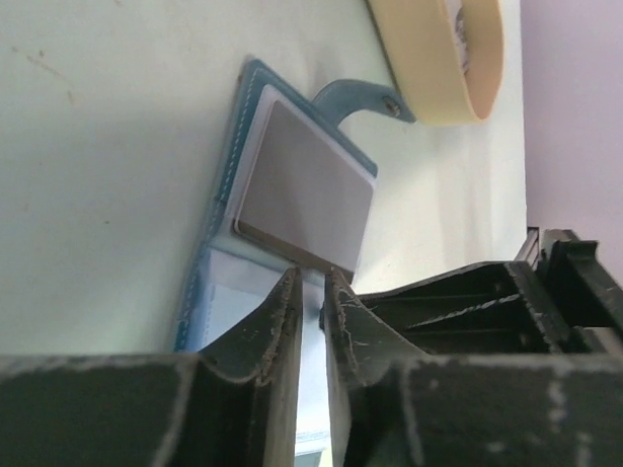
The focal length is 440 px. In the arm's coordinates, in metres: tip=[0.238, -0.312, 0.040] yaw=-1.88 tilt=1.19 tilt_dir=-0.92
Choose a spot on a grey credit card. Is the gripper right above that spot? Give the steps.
Grey credit card: at (310, 188)
Going straight down, the gripper lands at: (252, 271)
Offset right in the image: about 0.035 m
Offset up in the image: about 0.033 m
Image right, in the arm's axes = (cos(yaw), sin(yaw)) = (cos(-1.88), sin(-1.88)) = (-0.304, -0.953)
Image up, in the arm's axes = (-sin(yaw), cos(yaw)) = (0.953, -0.304)
Move = offset right * image right + offset up * image up = 0.035 * (-0.304, -0.953) + 0.033 * (0.953, -0.304) = (0.021, -0.043) m
Goal = tip + move = (0.238, -0.312) + (0.021, -0.043) = (0.259, -0.355) m
Distance to move = sqrt(0.021^2 + (-0.043)^2) = 0.048 m
Lined up (within 0.02 m)? 0.048 >= 0.02, so no
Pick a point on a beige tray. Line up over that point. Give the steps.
Beige tray: at (450, 96)
Going straight down, the gripper lands at: (252, 271)
Offset right in the image: about 0.125 m
Offset up in the image: about 0.089 m
Image right, in the arm's axes = (cos(yaw), sin(yaw)) = (cos(-1.88), sin(-1.88)) = (-0.304, -0.953)
Image up, in the arm's axes = (-sin(yaw), cos(yaw)) = (0.953, -0.304)
Move = offset right * image right + offset up * image up = 0.125 * (-0.304, -0.953) + 0.089 * (0.953, -0.304) = (0.047, -0.146) m
Goal = tip + move = (0.238, -0.312) + (0.047, -0.146) = (0.285, -0.458) m
Distance to move = sqrt(0.047^2 + (-0.146)^2) = 0.153 m
Lined up to begin with (within 0.02 m)? 0.153 >= 0.02, so no
